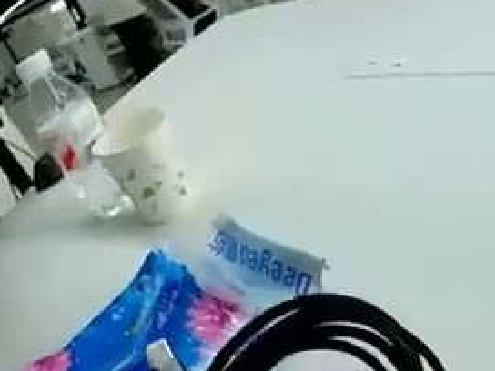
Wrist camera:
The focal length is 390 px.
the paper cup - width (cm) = 5
